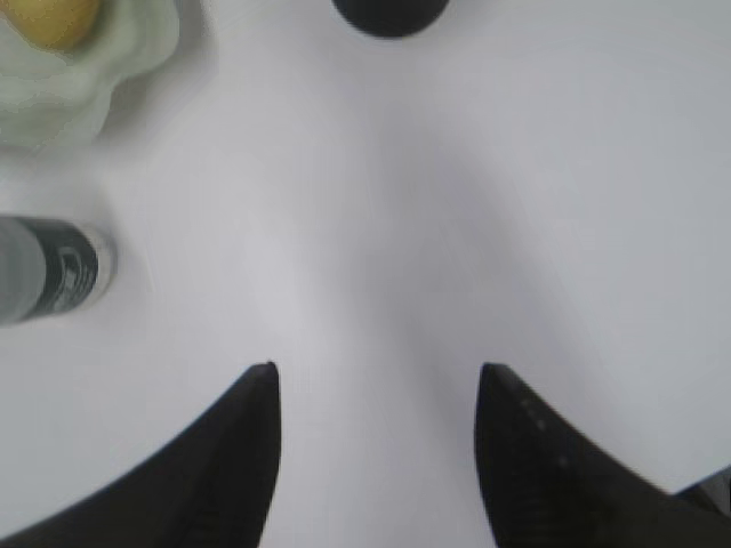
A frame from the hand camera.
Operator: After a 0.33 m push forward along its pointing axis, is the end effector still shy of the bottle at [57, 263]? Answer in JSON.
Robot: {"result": false}
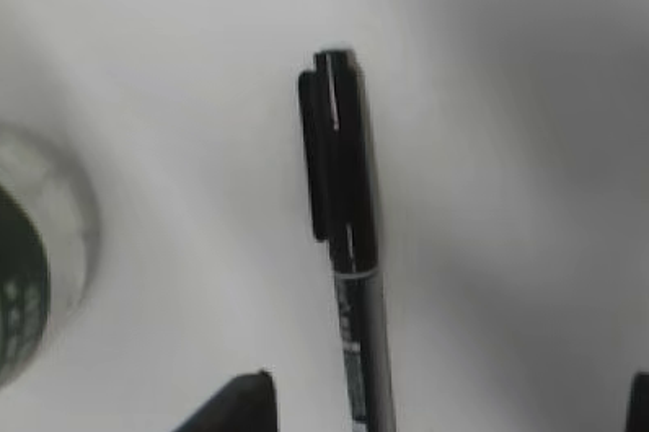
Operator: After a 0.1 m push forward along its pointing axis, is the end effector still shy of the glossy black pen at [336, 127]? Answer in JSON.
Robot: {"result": false}
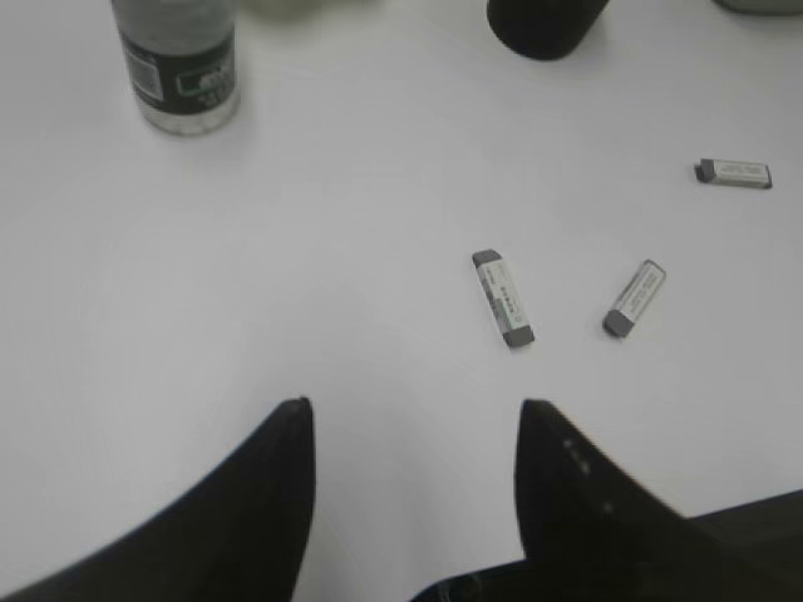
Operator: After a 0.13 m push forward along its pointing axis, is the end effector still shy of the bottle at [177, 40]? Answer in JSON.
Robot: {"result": true}
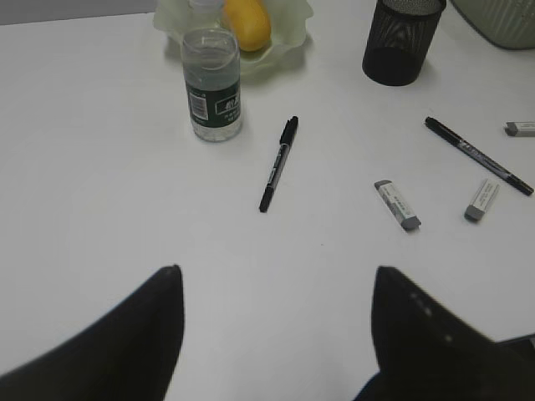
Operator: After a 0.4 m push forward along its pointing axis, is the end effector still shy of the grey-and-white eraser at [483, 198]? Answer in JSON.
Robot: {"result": false}
